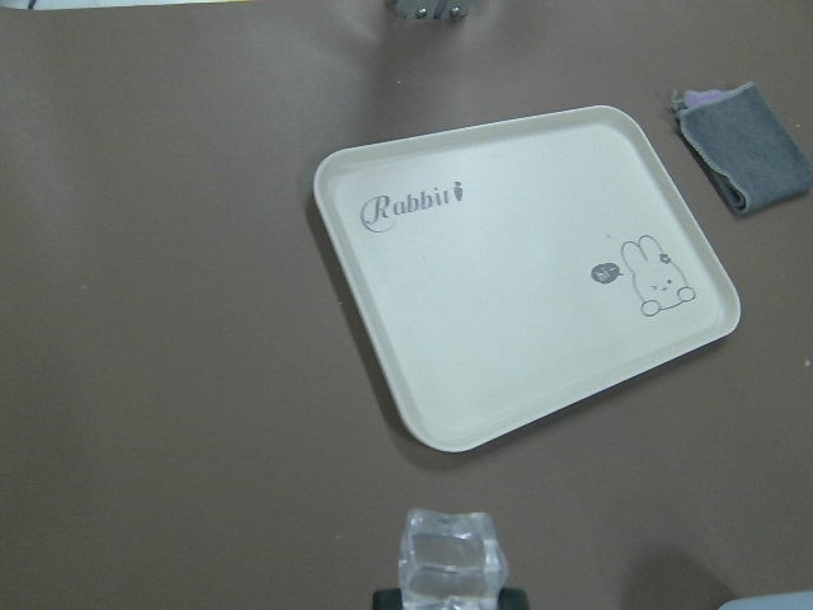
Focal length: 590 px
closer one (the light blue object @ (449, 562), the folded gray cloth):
The light blue object.
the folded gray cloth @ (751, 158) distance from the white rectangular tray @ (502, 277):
12 inches.
